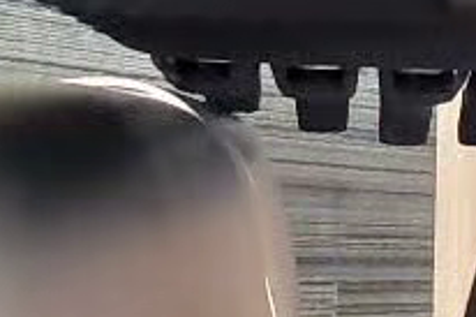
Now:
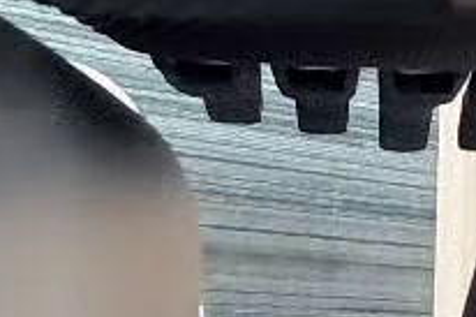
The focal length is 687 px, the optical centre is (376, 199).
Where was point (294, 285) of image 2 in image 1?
[303, 213]
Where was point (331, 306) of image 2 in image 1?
[338, 233]
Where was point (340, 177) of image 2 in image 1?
hidden
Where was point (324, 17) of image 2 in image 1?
on the gripper
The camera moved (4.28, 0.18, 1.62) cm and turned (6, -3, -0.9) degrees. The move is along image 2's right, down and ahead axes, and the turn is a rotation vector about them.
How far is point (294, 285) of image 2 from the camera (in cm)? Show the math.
Match in image 1: (303, 213)
Lens distortion: small
With the camera's turn undone = (303, 213) rotated by (-6, 3, 0.9) degrees = (338, 284)
Disparity in x = 338 - 294 = 44 px
Pixels from centre = 338 - 376 = -38 px
Depth = (focal length * move right - pixels from centre * move ahead) / disparity = (687 * 4.28 - (-38) * 1.62) / 44 = (2940.36 - (-61.56)) / 44 = 3001.92 / 44 = 68.2 cm
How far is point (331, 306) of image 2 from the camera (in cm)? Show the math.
Match in image 1: (338, 233)
Lens distortion: small
With the camera's turn undone = (338, 233) rotated by (-6, 3, 0.9) degrees = (373, 305)
Disparity in x = 373 - 331 = 42 px
Pixels from centre = 373 - 376 = -3 px
Depth = (focal length * move right - pixels from centre * move ahead) / disparity = (687 * 4.28 - (-3) * 1.62) / 42 = (2940.36 - (-4.86)) / 42 = 2945.22 / 42 = 70.1 cm
